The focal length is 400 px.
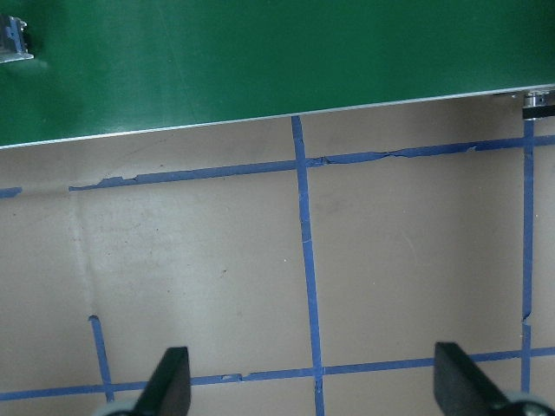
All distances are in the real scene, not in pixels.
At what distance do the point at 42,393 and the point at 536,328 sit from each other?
1.898ft

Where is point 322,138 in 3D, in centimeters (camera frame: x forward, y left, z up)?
(41.8, -4.5, 7.4)

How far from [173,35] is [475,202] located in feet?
1.12

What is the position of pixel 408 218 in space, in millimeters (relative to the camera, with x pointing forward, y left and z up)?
(432, -140, -10)

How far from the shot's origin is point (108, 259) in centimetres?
44.4

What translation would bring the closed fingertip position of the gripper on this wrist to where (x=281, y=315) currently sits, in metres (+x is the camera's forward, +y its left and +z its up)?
(0.293, 0.009, -0.062)

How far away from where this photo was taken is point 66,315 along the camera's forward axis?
456 millimetres

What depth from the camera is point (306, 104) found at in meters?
0.34

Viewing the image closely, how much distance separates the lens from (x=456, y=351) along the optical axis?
13.5 cm

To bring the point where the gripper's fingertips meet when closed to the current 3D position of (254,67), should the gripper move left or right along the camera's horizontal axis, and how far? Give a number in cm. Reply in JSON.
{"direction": "left", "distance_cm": 3.3}

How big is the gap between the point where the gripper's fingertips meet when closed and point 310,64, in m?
0.25

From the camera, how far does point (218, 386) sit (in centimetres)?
47.1

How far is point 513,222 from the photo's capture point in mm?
432

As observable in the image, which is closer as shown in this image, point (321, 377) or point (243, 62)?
point (243, 62)

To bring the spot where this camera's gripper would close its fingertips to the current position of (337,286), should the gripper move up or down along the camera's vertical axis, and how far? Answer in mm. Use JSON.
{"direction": "down", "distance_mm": 28}

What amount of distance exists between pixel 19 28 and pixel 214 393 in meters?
0.42

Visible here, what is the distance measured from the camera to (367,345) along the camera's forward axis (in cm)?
45.9

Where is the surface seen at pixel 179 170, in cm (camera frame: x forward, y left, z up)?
(42.5, 10.5, 4.1)

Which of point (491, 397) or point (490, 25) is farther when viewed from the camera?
point (490, 25)

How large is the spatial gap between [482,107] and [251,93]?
241mm

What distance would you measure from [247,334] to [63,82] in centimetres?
31.3

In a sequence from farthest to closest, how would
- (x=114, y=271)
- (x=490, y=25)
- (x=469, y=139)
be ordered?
(x=114, y=271) > (x=469, y=139) > (x=490, y=25)

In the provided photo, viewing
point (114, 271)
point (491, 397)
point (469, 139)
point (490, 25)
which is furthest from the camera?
point (114, 271)

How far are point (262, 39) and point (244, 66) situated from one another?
2.6cm

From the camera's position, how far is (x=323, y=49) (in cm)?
33.5

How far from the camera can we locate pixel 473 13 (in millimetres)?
327

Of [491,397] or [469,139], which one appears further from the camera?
[469,139]
